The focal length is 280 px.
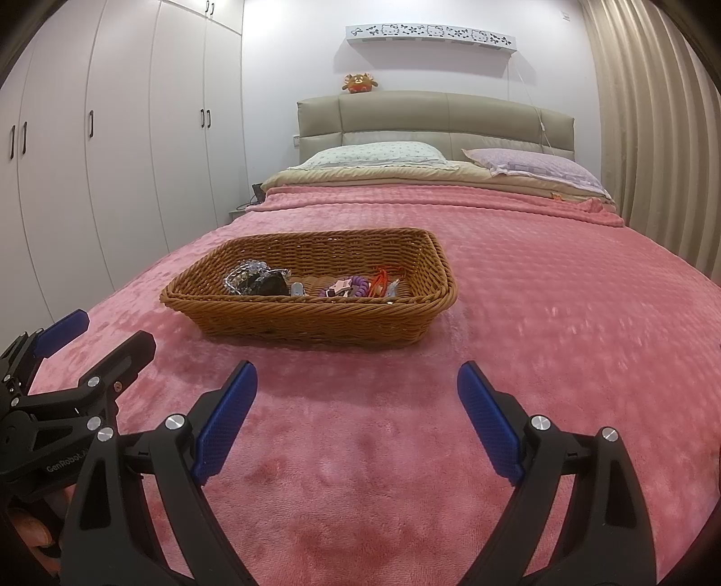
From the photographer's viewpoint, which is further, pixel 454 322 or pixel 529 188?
pixel 529 188

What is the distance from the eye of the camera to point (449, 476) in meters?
0.130

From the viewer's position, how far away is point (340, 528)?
0.107 metres

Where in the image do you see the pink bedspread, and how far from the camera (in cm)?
(563, 316), 25.9 cm

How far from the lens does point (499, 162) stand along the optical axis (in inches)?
39.73

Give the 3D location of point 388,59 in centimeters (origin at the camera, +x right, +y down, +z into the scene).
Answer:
(19.7, -159.1, 138.7)

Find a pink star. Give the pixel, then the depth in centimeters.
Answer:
(345, 287), 26.7 centimeters

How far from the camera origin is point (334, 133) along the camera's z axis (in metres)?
1.528

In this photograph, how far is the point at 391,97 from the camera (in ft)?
4.568

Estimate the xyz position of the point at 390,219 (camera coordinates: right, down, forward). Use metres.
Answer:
(0.080, -0.189, 0.692)

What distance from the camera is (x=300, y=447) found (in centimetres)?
15.6

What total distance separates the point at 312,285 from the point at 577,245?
601 mm

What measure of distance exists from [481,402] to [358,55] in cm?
212.9

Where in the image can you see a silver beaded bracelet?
(246, 277)

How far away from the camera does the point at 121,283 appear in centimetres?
90.5

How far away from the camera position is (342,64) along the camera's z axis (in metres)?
1.441

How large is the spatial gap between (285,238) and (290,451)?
0.286m

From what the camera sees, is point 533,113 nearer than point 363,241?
No

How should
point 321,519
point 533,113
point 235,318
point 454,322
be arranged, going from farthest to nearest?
point 533,113, point 454,322, point 235,318, point 321,519

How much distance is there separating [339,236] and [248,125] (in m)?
1.987
